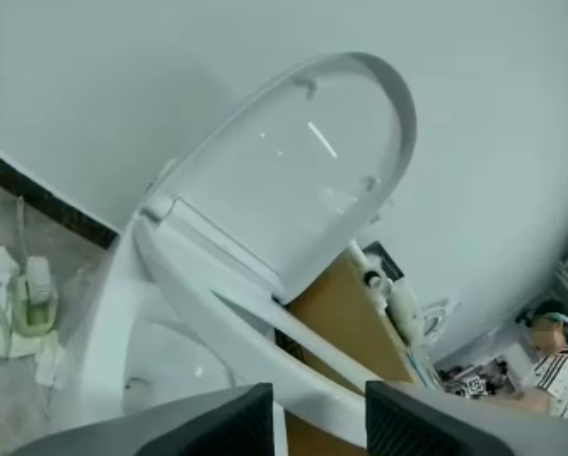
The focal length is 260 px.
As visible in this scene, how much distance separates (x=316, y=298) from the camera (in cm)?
61.6

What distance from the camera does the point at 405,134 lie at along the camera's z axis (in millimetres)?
556

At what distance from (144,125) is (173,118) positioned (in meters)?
0.08

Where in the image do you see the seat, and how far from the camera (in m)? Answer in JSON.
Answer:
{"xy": [234, 294], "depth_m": 0.504}

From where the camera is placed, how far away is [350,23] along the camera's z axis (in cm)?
58.2

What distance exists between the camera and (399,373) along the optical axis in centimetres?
40.1

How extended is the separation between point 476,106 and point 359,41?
1.725 feet

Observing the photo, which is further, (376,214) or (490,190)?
(490,190)

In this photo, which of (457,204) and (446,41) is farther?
(457,204)

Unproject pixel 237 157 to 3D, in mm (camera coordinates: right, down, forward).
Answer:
(-88, -133, 489)

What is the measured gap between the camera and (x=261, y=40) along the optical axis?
1.917ft

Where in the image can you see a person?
[556,373]

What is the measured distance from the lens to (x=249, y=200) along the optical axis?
1.758 ft

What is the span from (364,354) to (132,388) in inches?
20.16

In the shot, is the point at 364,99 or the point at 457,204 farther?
the point at 457,204

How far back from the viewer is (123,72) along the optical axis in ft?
1.82

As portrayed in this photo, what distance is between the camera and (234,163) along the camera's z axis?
0.49 metres

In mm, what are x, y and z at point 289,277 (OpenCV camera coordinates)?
(12, 122, 629)

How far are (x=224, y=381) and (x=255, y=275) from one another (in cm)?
25.2
